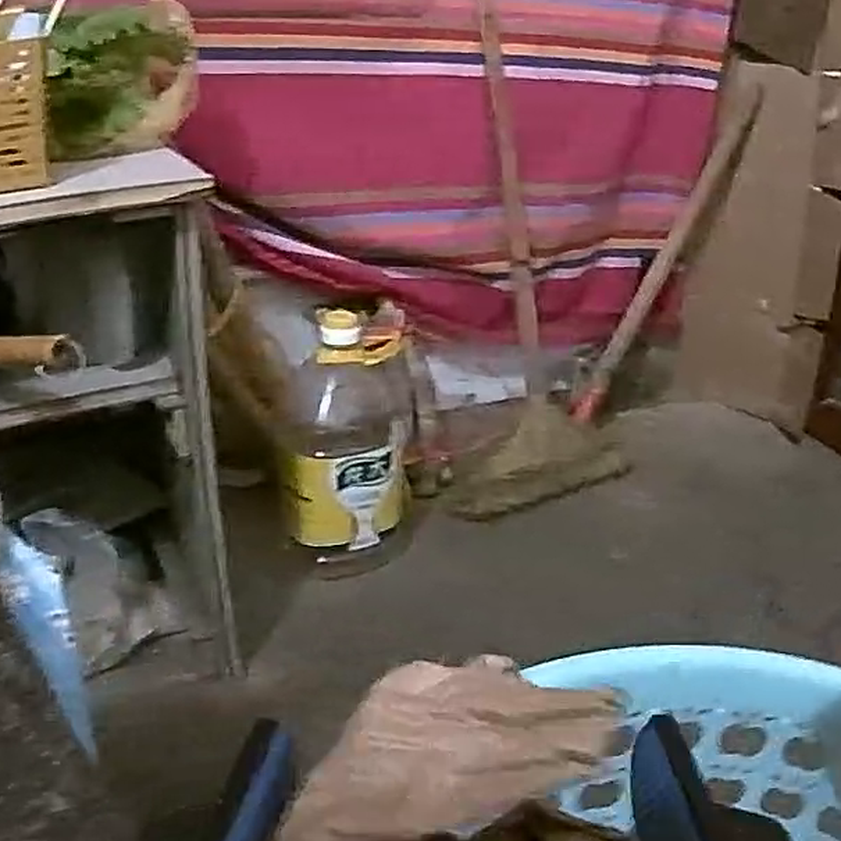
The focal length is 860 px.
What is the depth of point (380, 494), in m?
1.073
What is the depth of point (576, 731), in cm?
10.7
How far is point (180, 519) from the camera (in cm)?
90.6
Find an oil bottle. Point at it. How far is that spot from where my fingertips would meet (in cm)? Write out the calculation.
Where the fingertips would meet: pixel (456, 756), depth ≈ 13.1 cm
Oil bottle: pixel (345, 431), depth ≈ 103.9 cm
Ahead = object depth − fingertip depth = 103.9 − 13.1 = 90.8 cm
Right of the fingertips ≈ -13.6 cm
Down from the fingertips ≈ -15.7 cm
Total distance = √(ahead² + right² + down²) = √(90.8² + (-13.6)² + (-15.7)²) = 93.1 cm
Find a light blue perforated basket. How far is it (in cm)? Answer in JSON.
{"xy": [770, 733], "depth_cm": 26.7}
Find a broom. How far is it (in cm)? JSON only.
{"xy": [545, 456], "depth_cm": 131.4}
